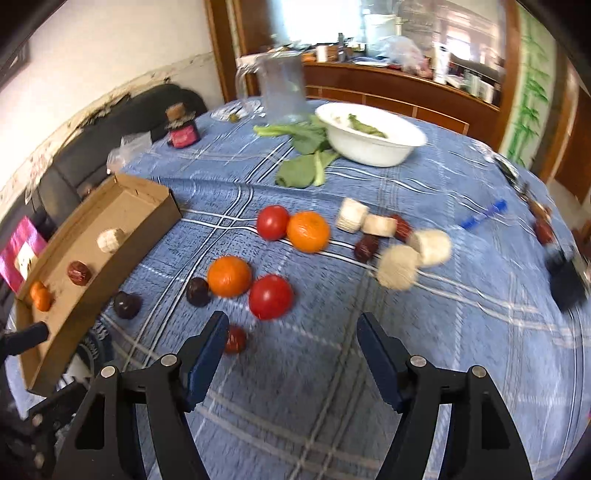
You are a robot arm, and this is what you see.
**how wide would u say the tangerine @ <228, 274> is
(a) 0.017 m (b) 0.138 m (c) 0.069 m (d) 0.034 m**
d

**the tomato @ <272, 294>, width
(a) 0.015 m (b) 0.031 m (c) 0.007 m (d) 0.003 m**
b

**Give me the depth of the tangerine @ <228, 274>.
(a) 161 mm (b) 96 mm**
a

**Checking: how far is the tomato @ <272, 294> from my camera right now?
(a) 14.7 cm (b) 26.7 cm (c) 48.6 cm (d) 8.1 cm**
a

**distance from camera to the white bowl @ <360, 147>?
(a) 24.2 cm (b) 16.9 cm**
a

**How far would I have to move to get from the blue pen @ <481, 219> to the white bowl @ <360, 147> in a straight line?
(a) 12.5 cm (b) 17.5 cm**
b

